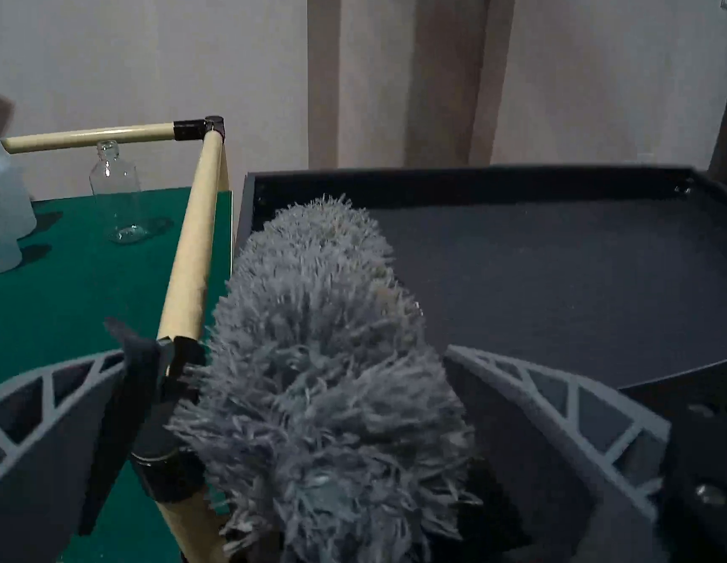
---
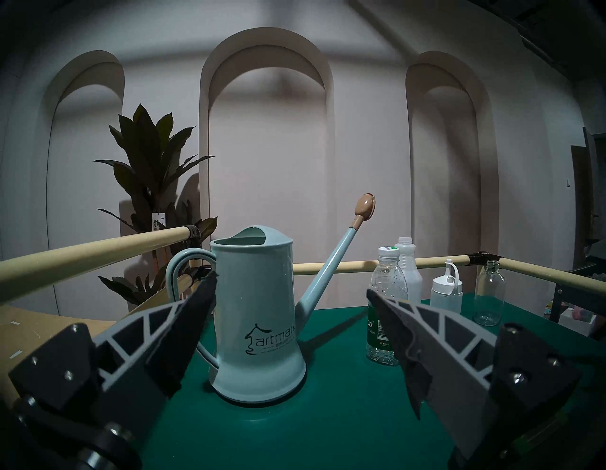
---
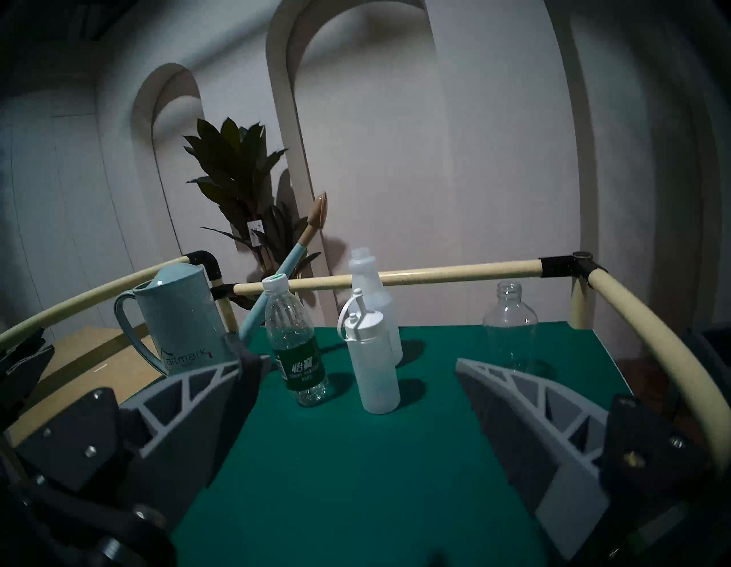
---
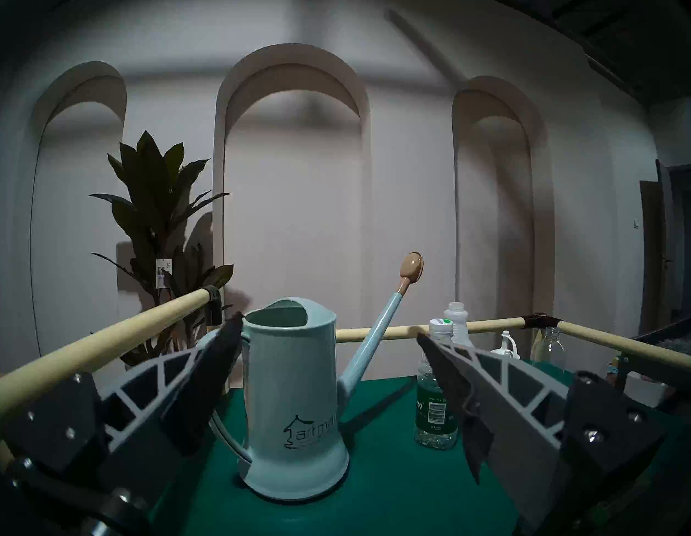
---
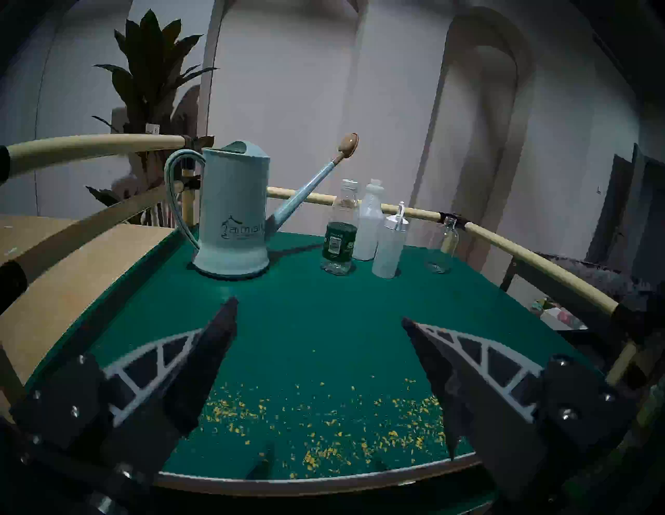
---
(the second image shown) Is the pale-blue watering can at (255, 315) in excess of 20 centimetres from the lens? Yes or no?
yes

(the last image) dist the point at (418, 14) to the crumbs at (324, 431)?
187.2 centimetres

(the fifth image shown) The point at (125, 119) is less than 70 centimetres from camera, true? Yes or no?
no

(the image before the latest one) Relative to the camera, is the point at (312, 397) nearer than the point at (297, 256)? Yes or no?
yes

